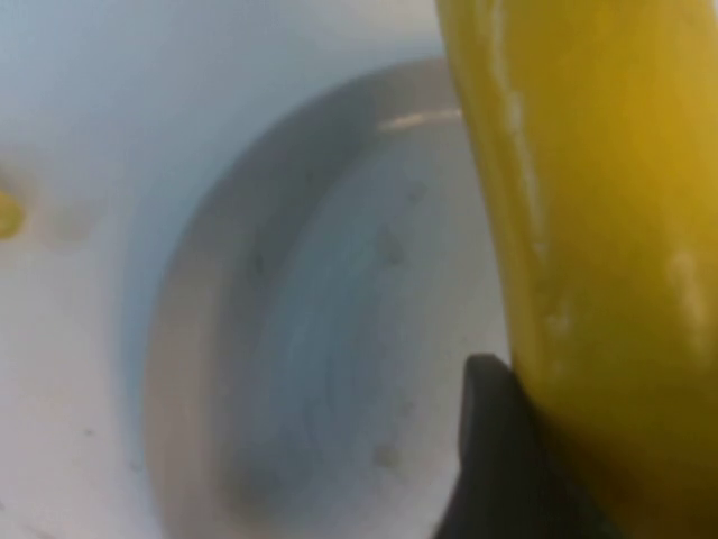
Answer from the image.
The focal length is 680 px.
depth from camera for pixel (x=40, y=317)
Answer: 21.9 centimetres.
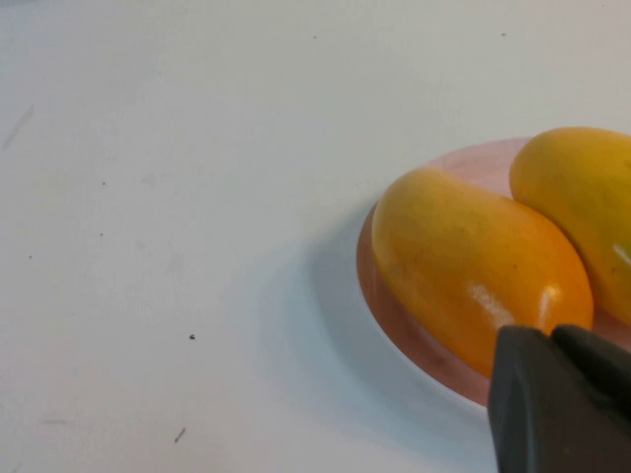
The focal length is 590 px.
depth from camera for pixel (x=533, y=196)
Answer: 26.1 centimetres.
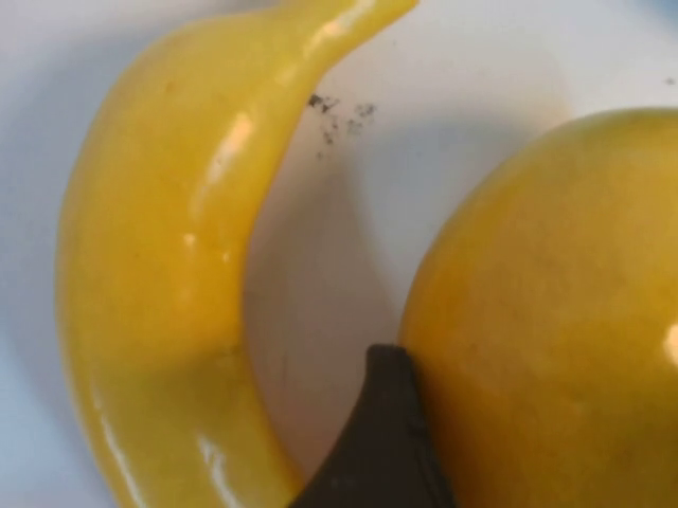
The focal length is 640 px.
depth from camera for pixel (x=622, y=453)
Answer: 8.4 centimetres.
